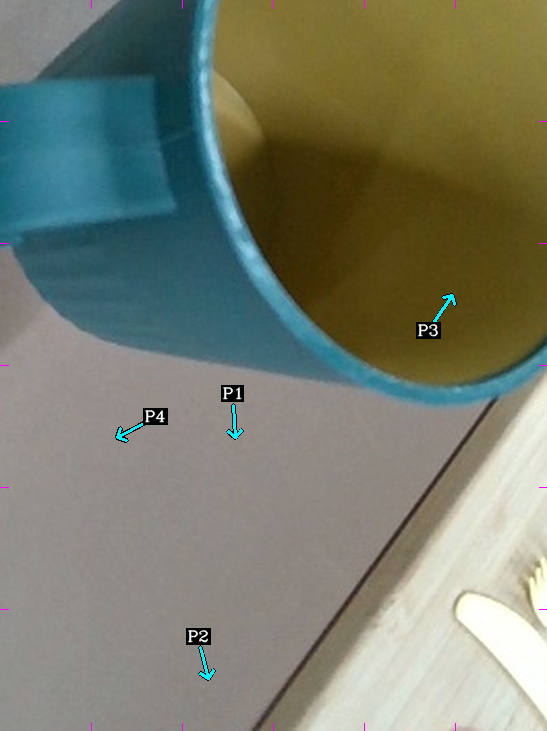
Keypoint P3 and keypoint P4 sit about 0.159 meters from each other.
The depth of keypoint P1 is 0.297 meters.
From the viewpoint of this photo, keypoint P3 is 0.135 meters away.
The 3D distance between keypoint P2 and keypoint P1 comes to 0.089 meters.
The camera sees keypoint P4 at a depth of 0.267 meters.
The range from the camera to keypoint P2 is 0.308 meters.
